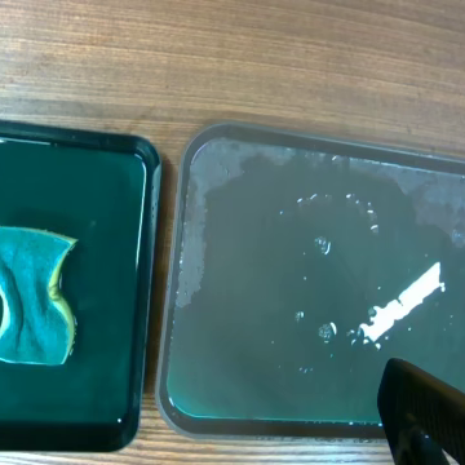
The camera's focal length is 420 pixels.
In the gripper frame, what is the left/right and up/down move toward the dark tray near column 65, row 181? Left by 9.6 centimeters, then down by 5.2 centimeters.
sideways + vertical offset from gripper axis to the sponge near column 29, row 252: Left by 11.8 centimeters, then down by 9.4 centimeters.
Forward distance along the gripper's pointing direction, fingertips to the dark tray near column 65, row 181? 29.0 centimeters.
